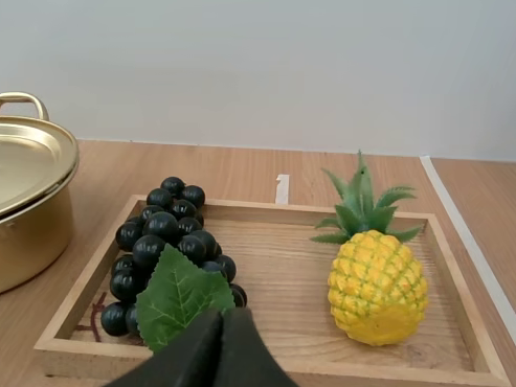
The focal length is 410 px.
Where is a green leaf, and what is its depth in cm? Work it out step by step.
Pixel: (180, 297)
Edges: (136, 312), (208, 271)
Apparent span = sqrt((208 - 136)^2 + (312 - 271)^2) = 83 px
Actual span ≈ 4.3 cm
Distance from the camera = focal length * actual span / apparent span = 410 * 4.3 / 83 = 21.2 cm
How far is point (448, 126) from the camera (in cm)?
45.7
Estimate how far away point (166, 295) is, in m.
0.218
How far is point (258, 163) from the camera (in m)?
0.457
